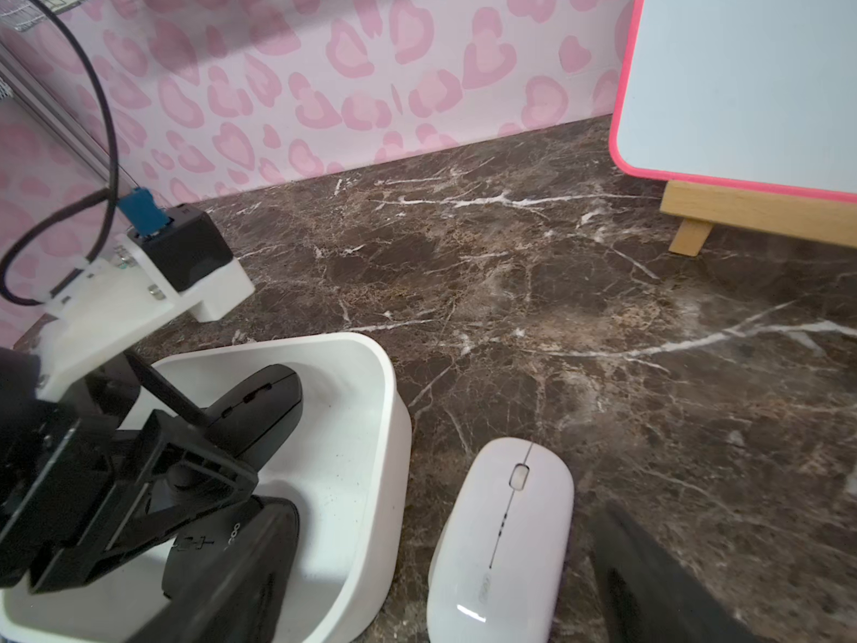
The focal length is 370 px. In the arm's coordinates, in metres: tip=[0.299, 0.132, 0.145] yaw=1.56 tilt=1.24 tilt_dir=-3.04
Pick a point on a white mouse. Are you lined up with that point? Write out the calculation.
White mouse: at (505, 533)
Spot straight below the gripper: (507, 596)
Offset right in the picture ≈ 0.003 m
Offset up in the picture ≈ 0.023 m
Picture right, in the arm's axes = (cos(yaw), sin(yaw)) = (cos(1.56), sin(1.56)) = (0.011, 1.000)
Picture up, in the arm's axes = (-sin(yaw), cos(yaw)) = (-1.000, 0.011)
Move = offset right × picture right + offset up × picture up = 0.003 × (0.011, 1.000) + 0.023 × (-1.000, 0.011) = (-0.023, 0.003) m
Target = tip + move = (0.299, 0.132) + (-0.023, 0.003) = (0.276, 0.135) m
Length of the move = √((-0.023)² + 0.003²) = 0.023 m
Lined up (within 0.02 m)? 0.023 ≥ 0.02, so no
